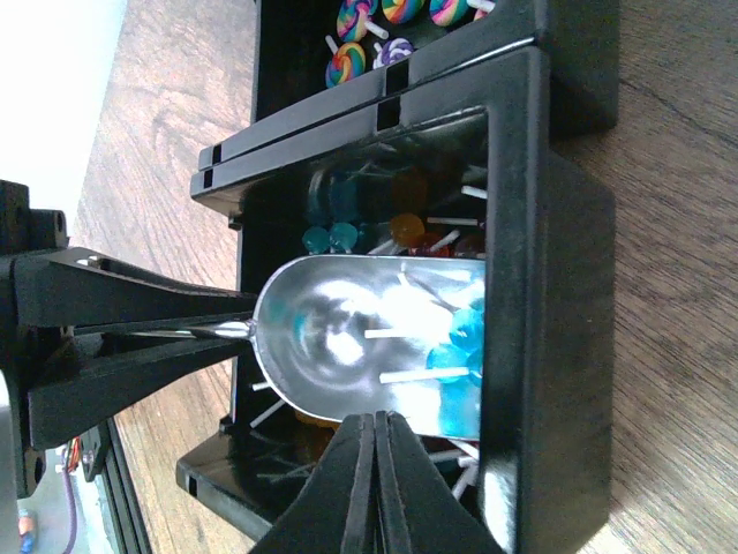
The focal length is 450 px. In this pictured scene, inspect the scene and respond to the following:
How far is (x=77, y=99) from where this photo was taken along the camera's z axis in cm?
61.5

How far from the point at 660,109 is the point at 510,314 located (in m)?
0.10

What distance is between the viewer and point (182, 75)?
0.40 m

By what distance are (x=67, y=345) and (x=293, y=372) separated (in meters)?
0.09

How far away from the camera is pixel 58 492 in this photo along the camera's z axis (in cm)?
58.8

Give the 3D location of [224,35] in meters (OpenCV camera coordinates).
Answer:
(-0.112, -0.190, 0.350)

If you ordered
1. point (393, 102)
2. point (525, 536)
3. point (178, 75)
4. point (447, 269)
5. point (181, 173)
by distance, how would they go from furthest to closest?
point (178, 75) → point (181, 173) → point (447, 269) → point (393, 102) → point (525, 536)

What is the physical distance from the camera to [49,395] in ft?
0.42

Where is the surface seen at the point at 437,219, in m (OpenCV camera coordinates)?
(0.027, -0.022, 0.171)

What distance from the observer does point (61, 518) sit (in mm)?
569

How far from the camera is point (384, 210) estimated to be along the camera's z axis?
0.17 m

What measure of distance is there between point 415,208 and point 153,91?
0.41 meters

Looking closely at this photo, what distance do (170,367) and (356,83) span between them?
10.9 cm

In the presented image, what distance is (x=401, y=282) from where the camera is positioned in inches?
6.13

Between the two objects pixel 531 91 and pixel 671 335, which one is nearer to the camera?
pixel 531 91

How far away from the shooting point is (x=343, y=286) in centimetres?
16.3
